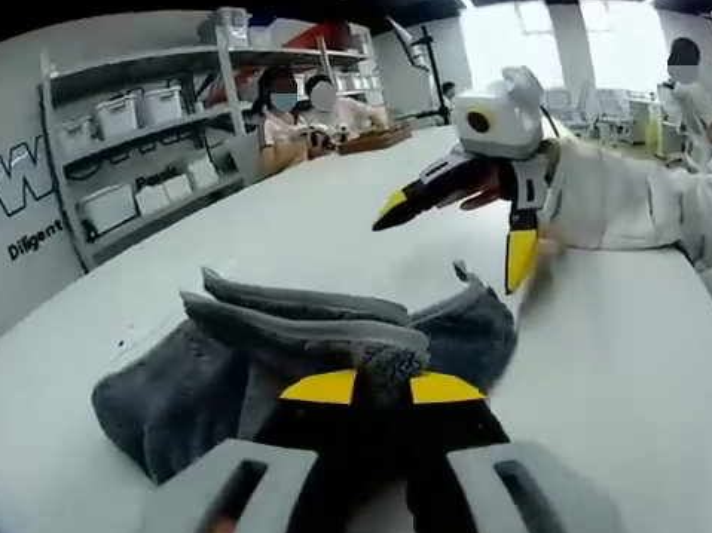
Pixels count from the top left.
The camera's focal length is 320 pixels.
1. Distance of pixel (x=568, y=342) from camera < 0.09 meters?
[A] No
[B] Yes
A
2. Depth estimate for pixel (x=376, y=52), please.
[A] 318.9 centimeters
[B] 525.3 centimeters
B
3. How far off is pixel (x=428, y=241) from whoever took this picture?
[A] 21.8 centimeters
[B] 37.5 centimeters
B
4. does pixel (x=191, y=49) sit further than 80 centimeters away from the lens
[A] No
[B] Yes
B
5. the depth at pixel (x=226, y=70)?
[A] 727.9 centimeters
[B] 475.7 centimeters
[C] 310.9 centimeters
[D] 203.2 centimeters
D
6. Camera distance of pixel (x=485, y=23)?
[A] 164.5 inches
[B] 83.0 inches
A
